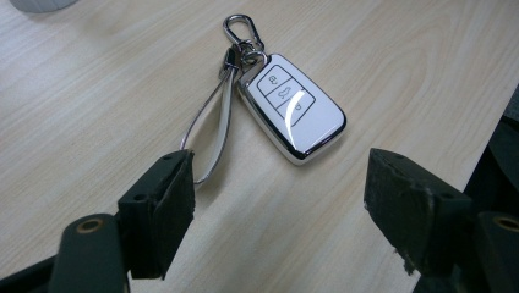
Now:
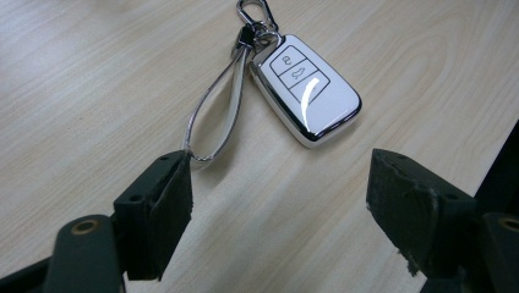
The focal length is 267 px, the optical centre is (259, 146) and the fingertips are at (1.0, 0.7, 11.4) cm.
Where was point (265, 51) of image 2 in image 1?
[252, 71]
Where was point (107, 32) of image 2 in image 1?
[96, 55]
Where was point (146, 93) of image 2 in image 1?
[137, 115]
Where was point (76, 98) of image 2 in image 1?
[67, 123]
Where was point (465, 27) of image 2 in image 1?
[444, 39]
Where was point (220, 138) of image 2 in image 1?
[212, 159]
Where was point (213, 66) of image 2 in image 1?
[202, 86]
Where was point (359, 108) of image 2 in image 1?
[344, 124]
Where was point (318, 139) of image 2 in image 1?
[306, 157]
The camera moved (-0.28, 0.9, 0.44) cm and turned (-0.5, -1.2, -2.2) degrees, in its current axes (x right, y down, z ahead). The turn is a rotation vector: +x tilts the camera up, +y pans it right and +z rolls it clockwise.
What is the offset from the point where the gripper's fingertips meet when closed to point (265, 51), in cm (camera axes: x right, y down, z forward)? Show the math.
In image 1: (252, 71)
Lens distortion: small
Corrected for the turn = (252, 71) rotated by (0.5, 1.2, 2.2) degrees = (261, 68)
Shift in y = 68 - 51 = 17 px
Pixels from centre = 68 - 146 = -78 px
Depth = (focal length × move down - pixels from centre × move ahead) / shift = (267 × 0.9 - (-78) × 0.44) / 17 = (240.3 - (-34.32)) / 17 = 274.62 / 17 = 16.2 cm
Right of the camera = (x - centre x) × depth / focal length = (265 - 259) × 16.2 / 267 = 0.4 cm
Down from the camera = (y - centre y) × depth / focal length = (51 - 146) × 16.2 / 267 = -5.8 cm
Offset = (right, down, depth) - fingertips = (0.4, -5.8, 16.2) - (1.0, 0.7, 11.4) = (-0.6, -6.5, 4.8) cm
Is that point where the fingertips would close? no
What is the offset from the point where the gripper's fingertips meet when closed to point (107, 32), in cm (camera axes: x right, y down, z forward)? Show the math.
In image 1: (96, 55)
Lens distortion: small
Corrected for the turn = (96, 55) rotated by (0.5, 1.2, 2.2) degrees = (107, 47)
Shift in y = 47 - 32 = 15 px
Pixels from centre = 47 - 146 = -99 px
Depth = (focal length × move down - pixels from centre × move ahead) / shift = (267 × 0.9 - (-99) × 0.44) / 15 = (240.3 - (-43.56)) / 15 = 283.86 / 15 = 18.9 cm
Right of the camera ≈ -10.9 cm
Down from the camera ≈ -8.2 cm
Offset = (right, down, depth) - fingertips = (-10.9, -8.2, 18.9) - (1.0, 0.7, 11.4) = (-11.9, -8.9, 7.5) cm
Is that point where the fingertips would close? no
